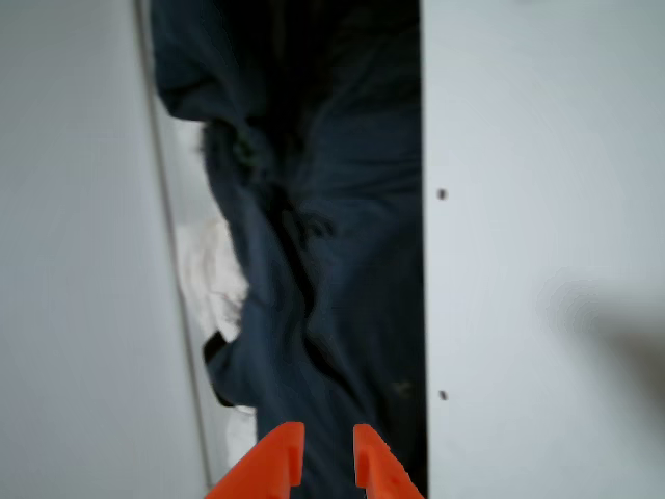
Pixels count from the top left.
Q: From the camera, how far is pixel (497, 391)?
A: Roughly 23.0 centimetres from the viewpoint.
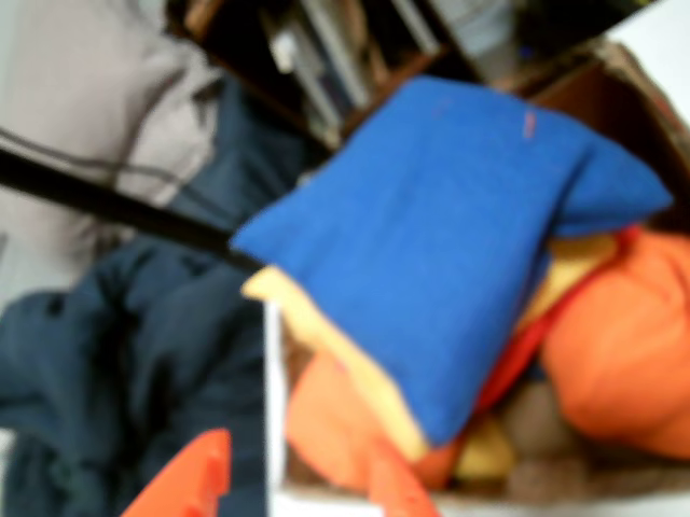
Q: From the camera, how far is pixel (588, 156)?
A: Roughly 9.5 centimetres from the viewpoint.
